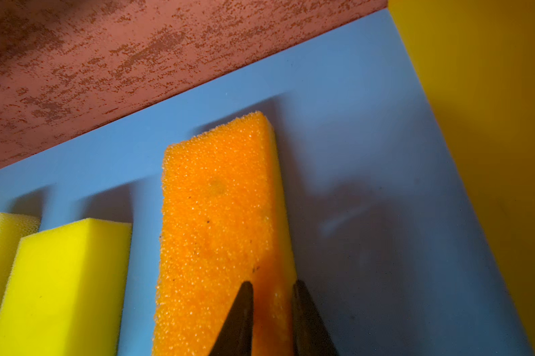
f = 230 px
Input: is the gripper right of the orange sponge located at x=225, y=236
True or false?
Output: true
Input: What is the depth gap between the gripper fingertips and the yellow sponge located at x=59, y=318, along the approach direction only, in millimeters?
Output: roughly 12 millimeters
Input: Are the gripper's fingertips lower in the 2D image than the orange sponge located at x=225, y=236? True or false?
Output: true
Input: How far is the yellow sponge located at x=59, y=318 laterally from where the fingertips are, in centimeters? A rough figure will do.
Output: left 11 centimeters
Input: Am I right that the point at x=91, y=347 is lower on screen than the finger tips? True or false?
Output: true
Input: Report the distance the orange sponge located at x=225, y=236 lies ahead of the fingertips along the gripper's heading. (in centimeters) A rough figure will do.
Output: roughly 2 centimeters
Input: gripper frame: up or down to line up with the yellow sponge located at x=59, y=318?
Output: down
